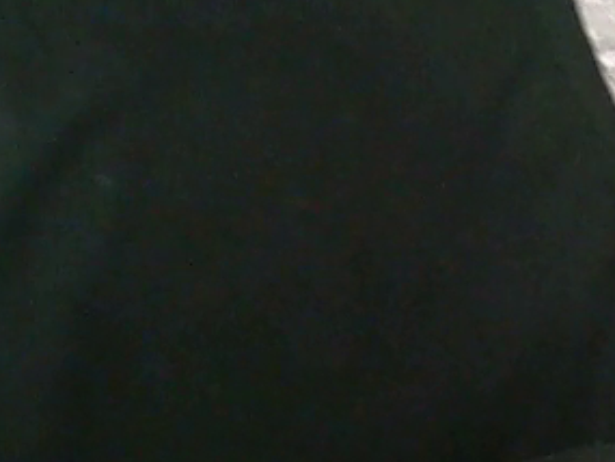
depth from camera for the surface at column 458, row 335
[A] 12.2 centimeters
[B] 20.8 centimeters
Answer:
B
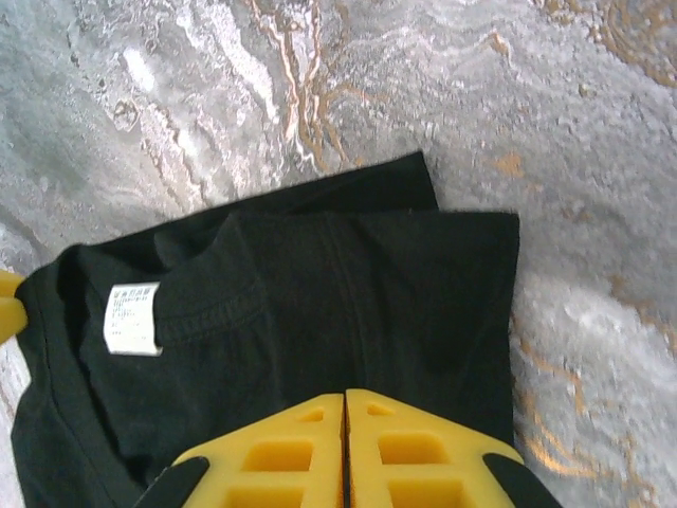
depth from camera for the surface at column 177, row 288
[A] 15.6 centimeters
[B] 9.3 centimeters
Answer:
A
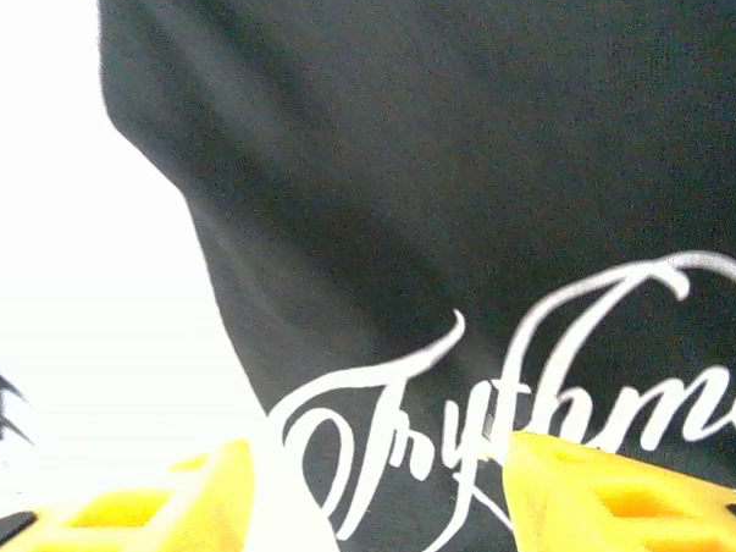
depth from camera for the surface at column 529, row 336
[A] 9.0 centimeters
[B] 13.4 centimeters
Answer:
B
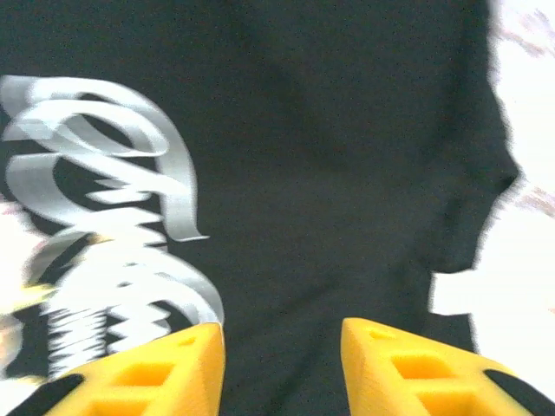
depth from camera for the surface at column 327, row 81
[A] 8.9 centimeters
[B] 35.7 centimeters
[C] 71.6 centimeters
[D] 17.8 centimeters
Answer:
D
